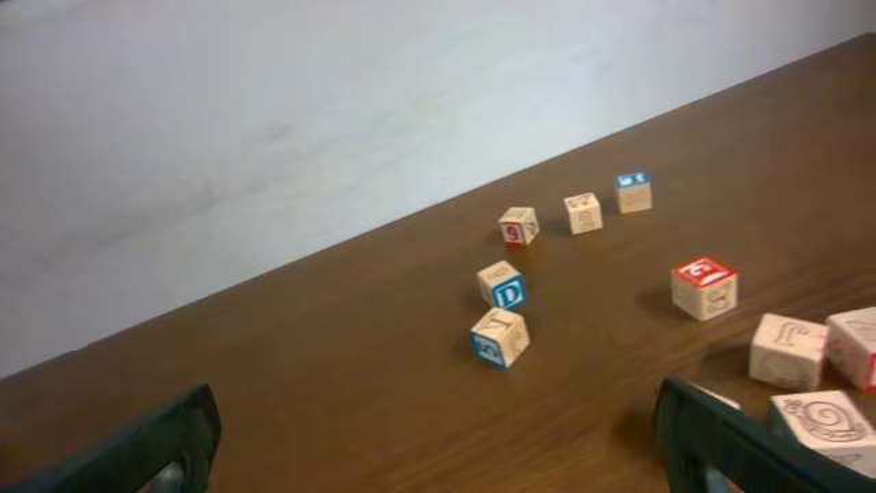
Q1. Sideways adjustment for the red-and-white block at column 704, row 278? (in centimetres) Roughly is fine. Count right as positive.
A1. 19

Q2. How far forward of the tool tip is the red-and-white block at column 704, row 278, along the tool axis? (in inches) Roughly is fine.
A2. 8

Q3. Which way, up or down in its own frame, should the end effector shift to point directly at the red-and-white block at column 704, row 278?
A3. down

